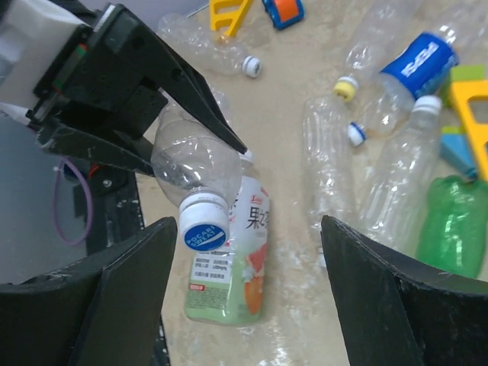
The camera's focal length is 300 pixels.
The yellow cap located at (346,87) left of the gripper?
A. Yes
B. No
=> B
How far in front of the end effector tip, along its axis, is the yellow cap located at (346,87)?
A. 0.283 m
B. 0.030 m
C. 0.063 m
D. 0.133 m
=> A
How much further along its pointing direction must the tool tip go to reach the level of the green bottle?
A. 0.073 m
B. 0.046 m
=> A
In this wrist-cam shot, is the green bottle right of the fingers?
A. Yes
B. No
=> A
